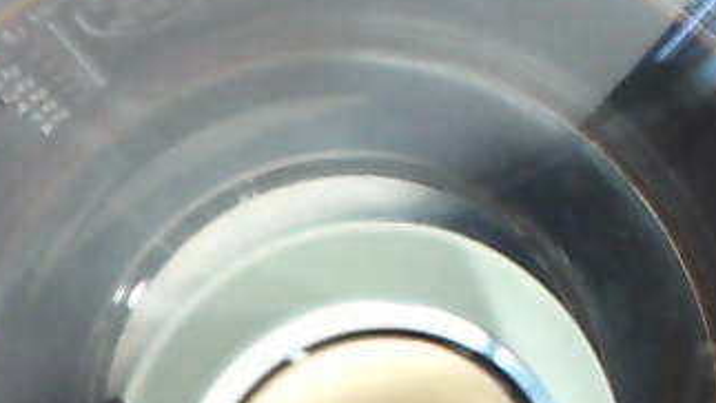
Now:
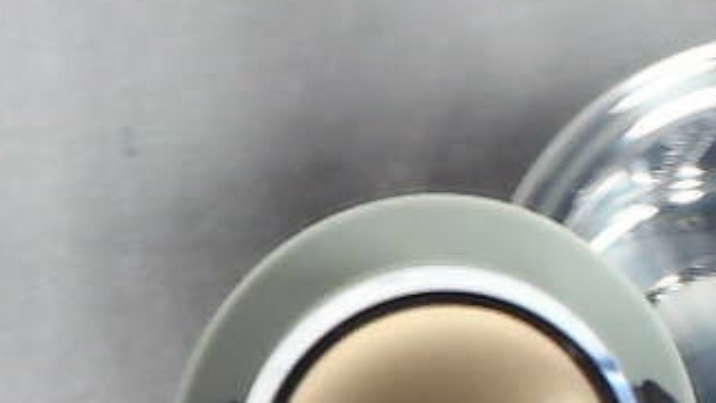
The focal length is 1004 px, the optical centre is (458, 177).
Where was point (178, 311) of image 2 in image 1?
out of view
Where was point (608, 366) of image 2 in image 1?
moved
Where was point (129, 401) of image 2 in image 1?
out of view
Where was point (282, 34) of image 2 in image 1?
out of view
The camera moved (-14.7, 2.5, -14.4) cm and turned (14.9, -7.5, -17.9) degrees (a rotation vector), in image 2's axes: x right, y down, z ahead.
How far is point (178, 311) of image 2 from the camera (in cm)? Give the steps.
Match in image 1: out of view, so can't triangulate
Estimated depth: about 43.6 cm
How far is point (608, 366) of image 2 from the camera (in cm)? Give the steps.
Match in image 1: it moved, so can't triangulate
Estimated depth: about 10.6 cm
